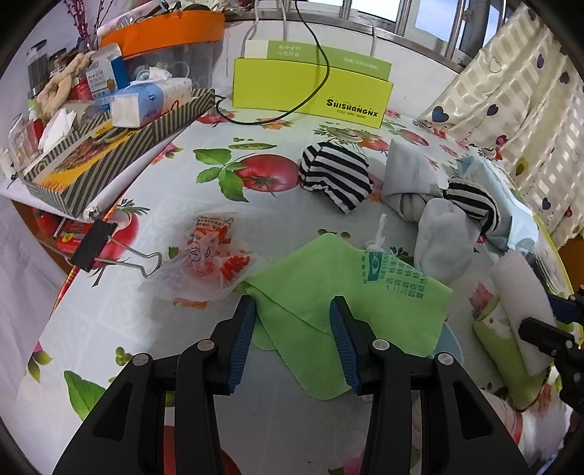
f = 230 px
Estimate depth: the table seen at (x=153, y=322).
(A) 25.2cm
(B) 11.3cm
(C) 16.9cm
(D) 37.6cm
(B)
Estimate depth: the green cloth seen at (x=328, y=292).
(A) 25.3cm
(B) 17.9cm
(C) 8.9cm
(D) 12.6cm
(D)
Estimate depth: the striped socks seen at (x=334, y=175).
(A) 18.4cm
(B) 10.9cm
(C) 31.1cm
(A)
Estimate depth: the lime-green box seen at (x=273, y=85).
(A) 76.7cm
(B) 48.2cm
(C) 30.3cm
(C)
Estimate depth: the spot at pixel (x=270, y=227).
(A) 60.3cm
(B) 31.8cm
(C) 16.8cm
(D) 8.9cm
(C)
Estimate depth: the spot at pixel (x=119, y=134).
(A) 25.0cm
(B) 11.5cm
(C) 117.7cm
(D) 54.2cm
(A)
